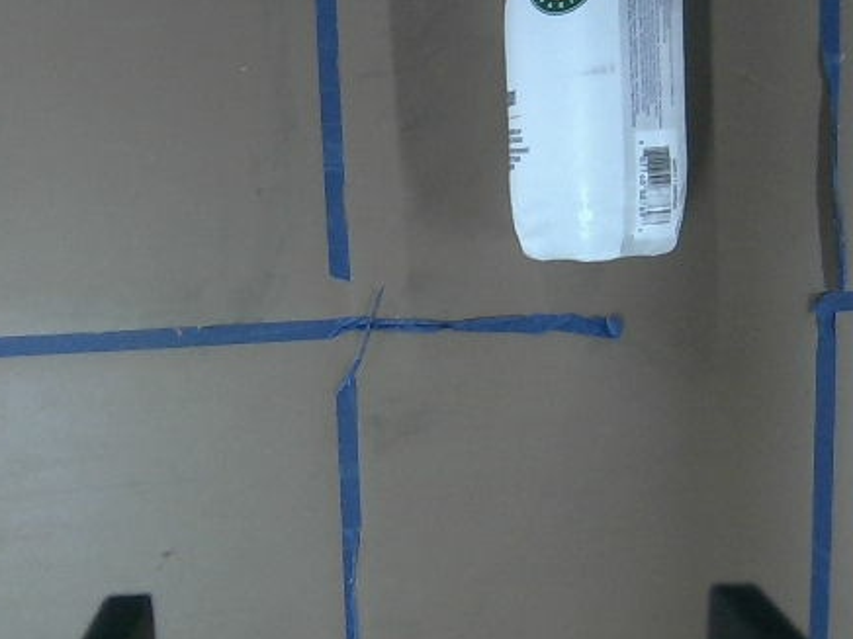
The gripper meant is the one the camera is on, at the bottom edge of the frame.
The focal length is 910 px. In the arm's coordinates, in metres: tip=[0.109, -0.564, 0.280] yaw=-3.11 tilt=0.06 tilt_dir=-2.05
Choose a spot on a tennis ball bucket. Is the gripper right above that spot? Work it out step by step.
Tennis ball bucket: pixel (599, 49)
Where the gripper would land: (371, 372)
Offset right in the image ≈ 0.090 m
Offset up in the image ≈ 0.138 m
Image right, in the arm's axes = (cos(yaw), sin(yaw)) = (cos(-3.11), sin(-3.11)) = (-1.000, -0.032)
Image up, in the arm's axes = (-sin(yaw), cos(yaw)) = (0.032, -1.000)
Move = offset right × image right + offset up × image up = 0.090 × (-1.000, -0.032) + 0.138 × (0.032, -1.000) = (-0.086, -0.141) m
Goal = tip + move = (0.109, -0.564) + (-0.086, -0.141) = (0.023, -0.705) m
Length of the move = √((-0.086)² + (-0.141)²) = 0.165 m
Lined up (within 0.02 m)? 0.165 ≥ 0.02, so no
